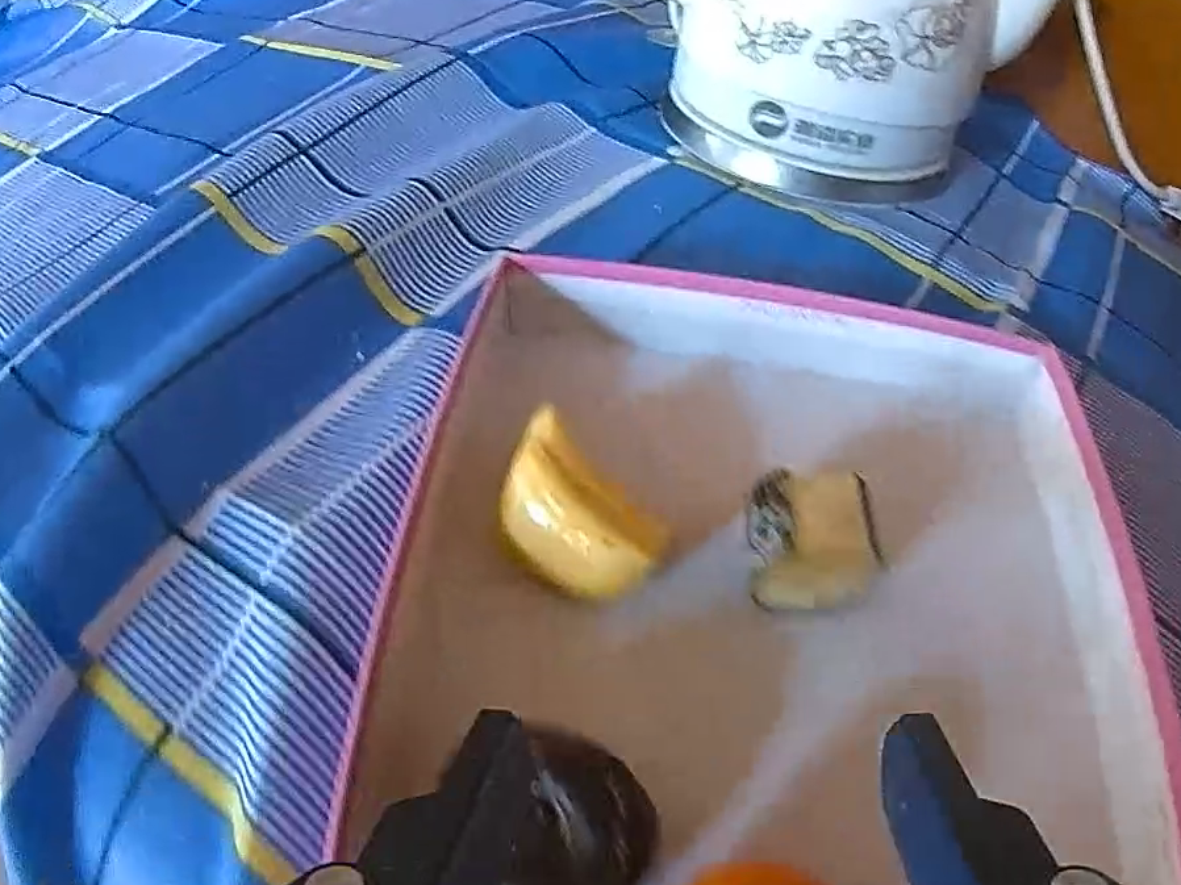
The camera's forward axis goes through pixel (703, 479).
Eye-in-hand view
Estimate the camera-relative 3D coordinates of the yellow fruit wedge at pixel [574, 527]. Units: inches. Axes: x right, y down, z forward.
Answer: (-1.2, 0.1, 7.4)
With the camera at the origin and axes x right, y down, z forward, what are the coordinates of the white electric kettle in inches?
Answer: (2.4, -8.2, 11.0)
